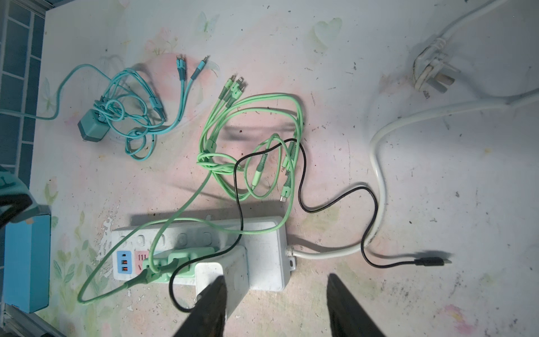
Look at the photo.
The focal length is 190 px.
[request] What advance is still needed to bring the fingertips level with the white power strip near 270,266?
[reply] approximately 9.3cm
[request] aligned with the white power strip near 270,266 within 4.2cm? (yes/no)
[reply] no
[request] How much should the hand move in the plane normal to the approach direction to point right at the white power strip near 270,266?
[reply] left by 0.2cm, down by 10.0cm
